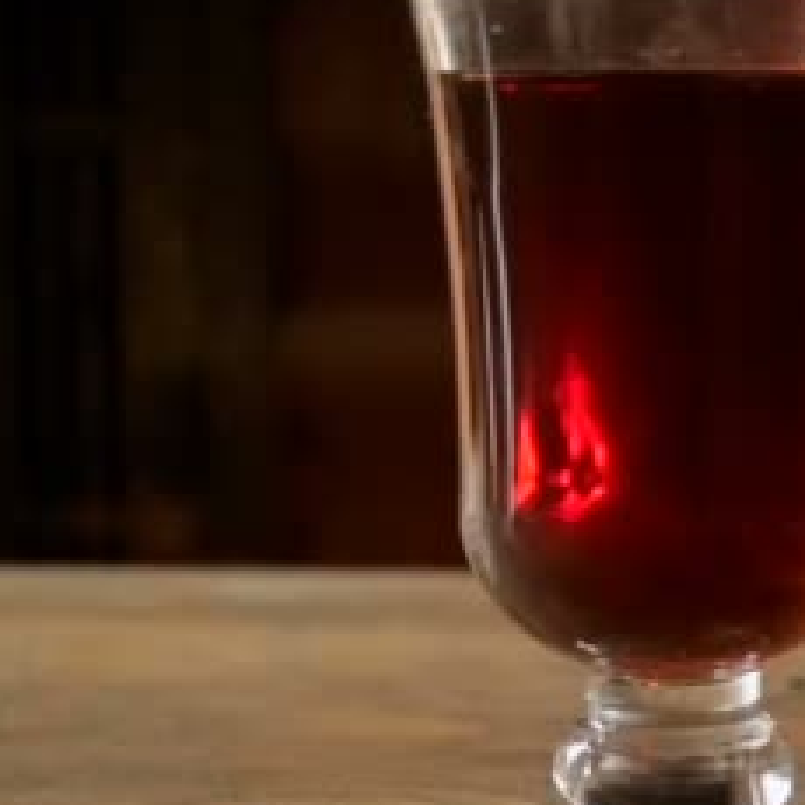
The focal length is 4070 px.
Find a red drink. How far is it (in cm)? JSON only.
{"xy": [673, 351], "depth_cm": 59.2}
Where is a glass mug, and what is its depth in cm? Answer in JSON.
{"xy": [701, 411], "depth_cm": 59.3}
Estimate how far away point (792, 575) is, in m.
0.604
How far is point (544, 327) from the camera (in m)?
0.600
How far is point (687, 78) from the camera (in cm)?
58.6
